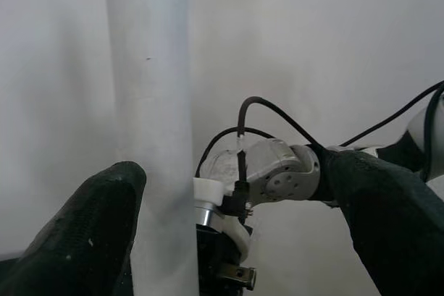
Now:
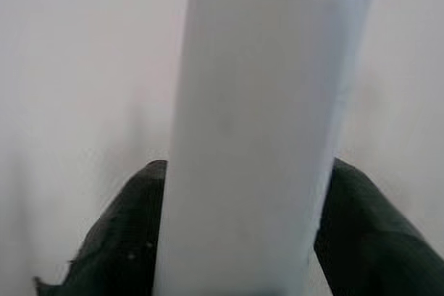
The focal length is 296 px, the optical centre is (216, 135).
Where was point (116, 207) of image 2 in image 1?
on the gripper
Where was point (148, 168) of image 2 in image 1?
on the gripper
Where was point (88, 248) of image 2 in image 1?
on the gripper
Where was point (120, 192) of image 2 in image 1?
on the gripper
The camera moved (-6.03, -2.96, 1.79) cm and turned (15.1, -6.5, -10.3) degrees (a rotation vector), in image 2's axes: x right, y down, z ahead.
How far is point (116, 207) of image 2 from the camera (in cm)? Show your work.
Match in image 1: it moves with the camera, so can't triangulate
Depth by eye ≈ 6.6 cm
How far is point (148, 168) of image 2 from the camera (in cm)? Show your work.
Match in image 1: it moves with the camera, so can't triangulate
Depth by eye ≈ 8.0 cm
